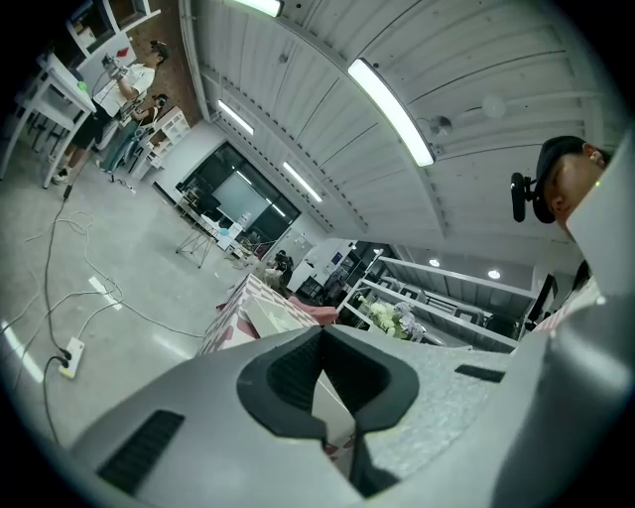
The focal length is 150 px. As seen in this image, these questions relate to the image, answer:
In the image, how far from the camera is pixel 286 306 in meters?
0.913

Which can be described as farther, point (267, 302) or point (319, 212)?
point (319, 212)

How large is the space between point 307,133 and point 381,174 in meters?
1.564

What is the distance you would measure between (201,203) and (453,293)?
560.8cm

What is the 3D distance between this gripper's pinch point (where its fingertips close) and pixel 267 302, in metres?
0.468

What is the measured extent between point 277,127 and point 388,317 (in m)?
3.689

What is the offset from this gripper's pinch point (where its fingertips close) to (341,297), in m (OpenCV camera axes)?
(0.837, 1.657, 5.477)

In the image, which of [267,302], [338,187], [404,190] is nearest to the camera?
[267,302]

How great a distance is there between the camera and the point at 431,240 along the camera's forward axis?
2.351 meters

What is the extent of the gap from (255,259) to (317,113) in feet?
12.394

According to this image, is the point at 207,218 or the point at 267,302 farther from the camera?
the point at 207,218

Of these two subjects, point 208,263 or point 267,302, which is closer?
point 267,302

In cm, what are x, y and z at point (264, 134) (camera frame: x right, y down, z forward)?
(-139.7, -299.4, 309.0)

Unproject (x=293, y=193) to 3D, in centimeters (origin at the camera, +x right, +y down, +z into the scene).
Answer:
(-84.5, -187.2, 455.6)

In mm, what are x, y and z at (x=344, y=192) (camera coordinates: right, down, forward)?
(570, -1365, 3265)

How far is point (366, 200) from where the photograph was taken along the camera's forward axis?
3.017 metres

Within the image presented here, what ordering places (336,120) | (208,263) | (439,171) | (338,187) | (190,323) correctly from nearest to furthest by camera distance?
1. (190,323)
2. (439,171)
3. (336,120)
4. (208,263)
5. (338,187)

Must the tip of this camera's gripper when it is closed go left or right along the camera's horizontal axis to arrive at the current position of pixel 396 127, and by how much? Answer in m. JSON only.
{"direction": "right", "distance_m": 0.734}

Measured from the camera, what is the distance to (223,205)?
393.5 centimetres

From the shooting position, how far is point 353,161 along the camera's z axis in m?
2.313

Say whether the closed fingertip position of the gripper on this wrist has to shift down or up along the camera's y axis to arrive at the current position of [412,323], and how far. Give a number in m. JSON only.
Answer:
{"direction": "down", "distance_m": 0.226}

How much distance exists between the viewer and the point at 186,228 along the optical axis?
278.3 cm

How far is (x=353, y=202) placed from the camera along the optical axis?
337.9 cm

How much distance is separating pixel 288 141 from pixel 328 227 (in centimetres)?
292.5

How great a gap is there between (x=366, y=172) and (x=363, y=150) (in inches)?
16.55

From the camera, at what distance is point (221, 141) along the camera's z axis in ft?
10.867

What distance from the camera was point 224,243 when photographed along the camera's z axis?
3870 millimetres
